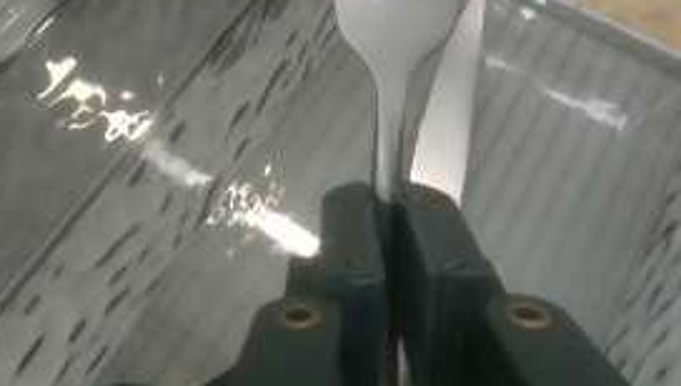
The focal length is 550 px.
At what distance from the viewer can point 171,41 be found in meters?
0.202

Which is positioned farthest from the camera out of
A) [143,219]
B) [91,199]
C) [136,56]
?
[136,56]

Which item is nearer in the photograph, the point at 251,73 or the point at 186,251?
the point at 251,73

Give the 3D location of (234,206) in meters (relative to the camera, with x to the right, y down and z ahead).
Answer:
(-0.041, 0.005, 0.207)

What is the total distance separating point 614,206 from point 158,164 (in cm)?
17.2

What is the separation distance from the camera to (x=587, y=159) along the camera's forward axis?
8.76 inches

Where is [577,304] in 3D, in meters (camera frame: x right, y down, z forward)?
(0.088, 0.041, 0.202)

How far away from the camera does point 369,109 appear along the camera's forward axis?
0.226 meters

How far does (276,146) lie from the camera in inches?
8.57

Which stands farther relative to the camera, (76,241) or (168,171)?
(168,171)

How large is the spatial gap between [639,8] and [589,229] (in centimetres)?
9.9

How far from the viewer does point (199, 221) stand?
19.9cm

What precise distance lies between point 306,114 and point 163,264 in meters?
0.082

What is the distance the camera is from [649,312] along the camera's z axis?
17.9 cm

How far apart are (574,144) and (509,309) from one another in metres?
0.174

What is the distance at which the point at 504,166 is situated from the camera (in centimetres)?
22.0

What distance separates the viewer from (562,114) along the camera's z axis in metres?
0.229
